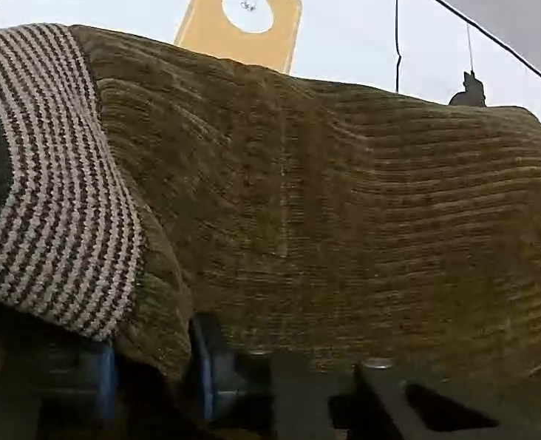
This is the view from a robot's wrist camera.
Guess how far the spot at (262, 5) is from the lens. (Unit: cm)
27.3 cm

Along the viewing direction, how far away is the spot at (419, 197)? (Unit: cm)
17.8 cm

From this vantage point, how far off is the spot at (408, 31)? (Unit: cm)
32.7 cm

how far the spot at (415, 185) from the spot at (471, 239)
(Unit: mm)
28 mm

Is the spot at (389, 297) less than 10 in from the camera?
yep

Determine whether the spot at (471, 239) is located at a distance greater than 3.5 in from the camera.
yep

